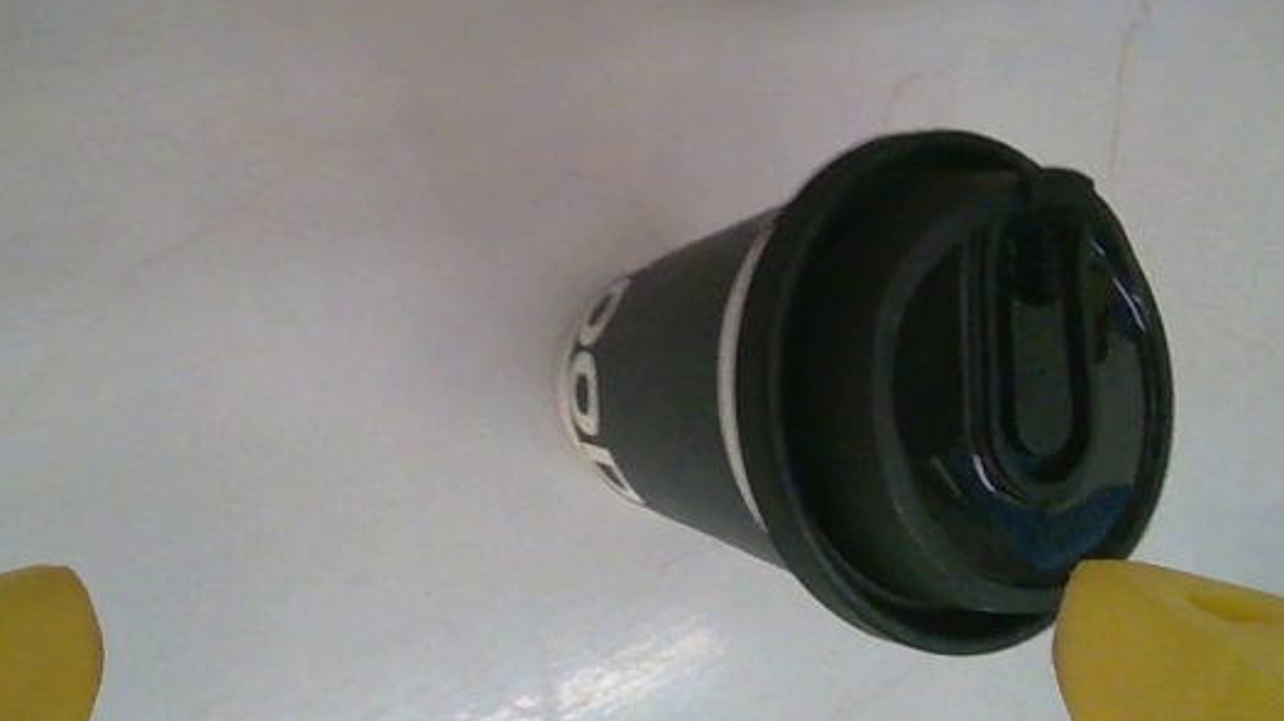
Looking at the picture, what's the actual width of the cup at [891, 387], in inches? 4 in.
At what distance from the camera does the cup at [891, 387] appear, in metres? 0.14 m.
